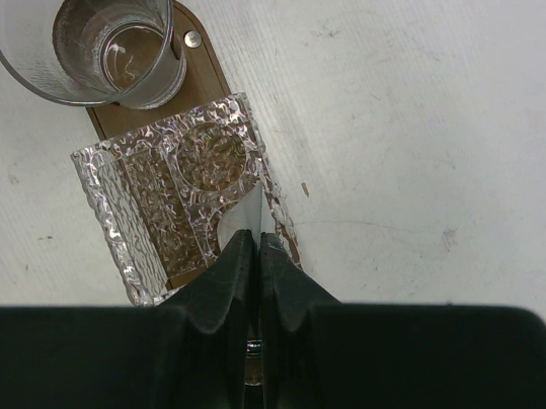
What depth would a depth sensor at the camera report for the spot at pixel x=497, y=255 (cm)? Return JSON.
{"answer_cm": 34.5}
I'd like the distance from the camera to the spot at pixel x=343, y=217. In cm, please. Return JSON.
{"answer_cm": 33.1}
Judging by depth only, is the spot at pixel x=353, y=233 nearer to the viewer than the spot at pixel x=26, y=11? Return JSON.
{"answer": false}
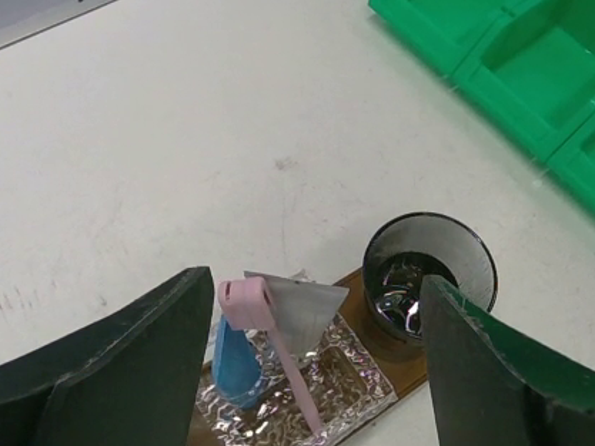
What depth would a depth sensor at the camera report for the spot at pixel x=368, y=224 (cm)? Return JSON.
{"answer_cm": 49.5}
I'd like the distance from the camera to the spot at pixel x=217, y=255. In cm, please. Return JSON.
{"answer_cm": 47.8}
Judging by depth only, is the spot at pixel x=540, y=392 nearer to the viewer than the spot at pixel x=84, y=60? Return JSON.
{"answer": true}
